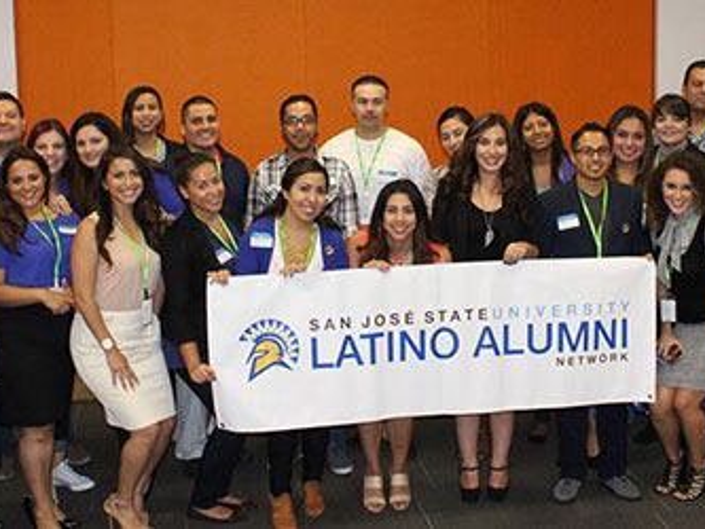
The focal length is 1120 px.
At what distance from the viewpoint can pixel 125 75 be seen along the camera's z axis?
268 inches

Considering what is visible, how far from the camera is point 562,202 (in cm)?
441

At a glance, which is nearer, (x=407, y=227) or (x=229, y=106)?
(x=407, y=227)

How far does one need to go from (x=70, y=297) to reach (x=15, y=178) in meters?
0.47

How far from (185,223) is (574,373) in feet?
5.27

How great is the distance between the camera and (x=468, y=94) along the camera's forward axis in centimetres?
718

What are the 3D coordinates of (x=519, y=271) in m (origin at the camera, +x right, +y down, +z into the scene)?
(0.64, 0.03, 4.26)

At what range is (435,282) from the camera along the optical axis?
4.21m

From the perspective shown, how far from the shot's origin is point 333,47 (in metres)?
6.99

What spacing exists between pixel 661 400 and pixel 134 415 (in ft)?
6.77

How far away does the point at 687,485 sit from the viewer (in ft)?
15.3

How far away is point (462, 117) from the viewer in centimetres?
539

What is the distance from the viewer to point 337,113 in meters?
7.06

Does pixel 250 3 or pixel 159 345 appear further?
pixel 250 3

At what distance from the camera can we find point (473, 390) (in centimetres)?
431

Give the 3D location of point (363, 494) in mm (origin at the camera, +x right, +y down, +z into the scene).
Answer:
(44, 962, 4692)

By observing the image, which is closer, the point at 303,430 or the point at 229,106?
the point at 303,430

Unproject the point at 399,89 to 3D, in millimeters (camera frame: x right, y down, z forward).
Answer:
(294, -1103, 7075)

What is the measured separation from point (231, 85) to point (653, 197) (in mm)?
3255

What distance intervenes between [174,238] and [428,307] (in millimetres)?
982

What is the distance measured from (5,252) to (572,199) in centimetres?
215
